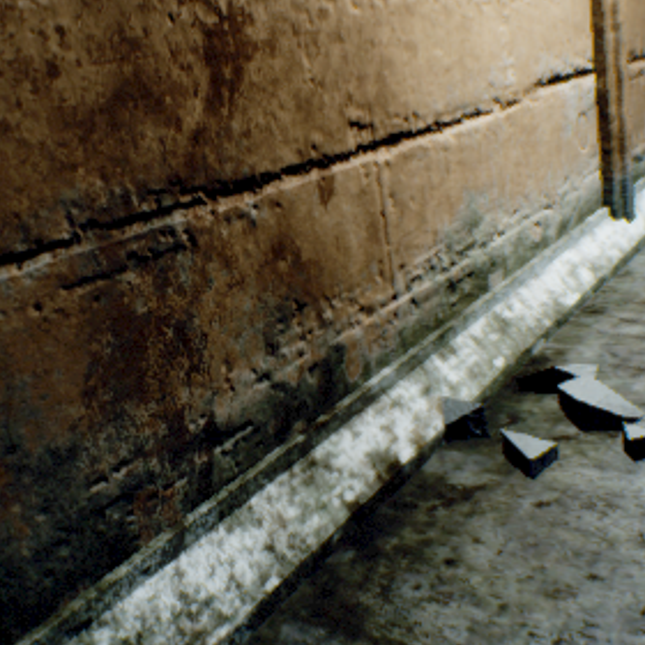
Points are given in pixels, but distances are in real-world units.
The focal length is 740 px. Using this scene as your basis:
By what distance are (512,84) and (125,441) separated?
60.6 inches

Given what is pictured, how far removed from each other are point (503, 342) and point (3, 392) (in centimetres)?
134

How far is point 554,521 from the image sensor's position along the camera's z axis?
1.28 meters

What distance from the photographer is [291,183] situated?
1284mm

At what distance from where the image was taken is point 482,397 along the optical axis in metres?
1.74

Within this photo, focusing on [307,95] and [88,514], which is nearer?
[88,514]

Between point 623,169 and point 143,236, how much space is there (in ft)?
7.21

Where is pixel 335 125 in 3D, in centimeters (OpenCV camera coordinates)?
(1, -37, 139)

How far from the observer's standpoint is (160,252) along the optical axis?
103 cm

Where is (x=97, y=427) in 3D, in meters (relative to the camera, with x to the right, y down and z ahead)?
(-0.30, 0.14, 0.95)

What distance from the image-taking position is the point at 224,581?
3.56 ft

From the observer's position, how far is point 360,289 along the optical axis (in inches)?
58.3

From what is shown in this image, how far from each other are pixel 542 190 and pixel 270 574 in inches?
60.8

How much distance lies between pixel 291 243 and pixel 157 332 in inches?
13.7

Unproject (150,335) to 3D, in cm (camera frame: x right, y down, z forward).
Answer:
(-25, 2, 103)

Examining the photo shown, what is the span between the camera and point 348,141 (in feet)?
4.68

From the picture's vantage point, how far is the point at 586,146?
102 inches

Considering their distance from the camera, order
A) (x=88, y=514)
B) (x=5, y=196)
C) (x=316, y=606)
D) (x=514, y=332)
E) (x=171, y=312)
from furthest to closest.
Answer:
(x=514, y=332)
(x=316, y=606)
(x=171, y=312)
(x=88, y=514)
(x=5, y=196)

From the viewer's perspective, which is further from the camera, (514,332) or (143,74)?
(514,332)

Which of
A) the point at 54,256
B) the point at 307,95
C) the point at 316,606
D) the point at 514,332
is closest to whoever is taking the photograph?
the point at 54,256

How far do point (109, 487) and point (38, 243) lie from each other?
0.35 meters

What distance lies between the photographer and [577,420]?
1.58m
